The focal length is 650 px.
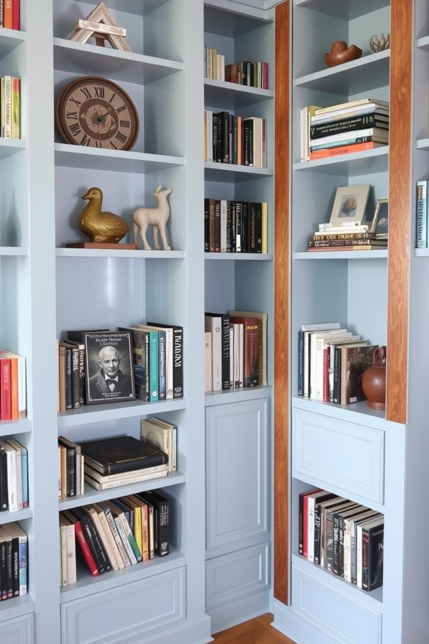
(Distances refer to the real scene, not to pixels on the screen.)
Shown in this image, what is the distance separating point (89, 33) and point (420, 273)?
138cm

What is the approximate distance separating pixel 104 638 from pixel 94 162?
1722 millimetres

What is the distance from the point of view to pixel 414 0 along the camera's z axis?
6.74ft

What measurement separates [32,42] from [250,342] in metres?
1.40

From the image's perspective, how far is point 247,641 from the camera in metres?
2.59

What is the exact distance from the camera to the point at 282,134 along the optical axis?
2.59 meters

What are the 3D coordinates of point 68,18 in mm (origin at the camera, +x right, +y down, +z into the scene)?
(-549, -1137, 2407)

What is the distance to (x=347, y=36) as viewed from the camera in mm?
2700

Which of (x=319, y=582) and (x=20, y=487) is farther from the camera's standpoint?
(x=319, y=582)

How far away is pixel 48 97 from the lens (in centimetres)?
207

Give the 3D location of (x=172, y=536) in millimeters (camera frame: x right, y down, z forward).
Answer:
(-169, 855, 2585)

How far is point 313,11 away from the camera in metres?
2.57

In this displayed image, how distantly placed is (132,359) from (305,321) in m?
0.72

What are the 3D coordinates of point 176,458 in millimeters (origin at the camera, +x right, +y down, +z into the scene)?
(-147, 532, 2526)

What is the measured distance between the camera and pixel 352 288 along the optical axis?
2.78 m

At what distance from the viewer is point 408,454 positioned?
2171 mm

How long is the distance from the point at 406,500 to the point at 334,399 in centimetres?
48

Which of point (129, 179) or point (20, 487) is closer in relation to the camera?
point (20, 487)

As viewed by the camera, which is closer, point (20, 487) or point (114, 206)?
point (20, 487)

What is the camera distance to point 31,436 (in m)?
2.12

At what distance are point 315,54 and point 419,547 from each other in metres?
1.91
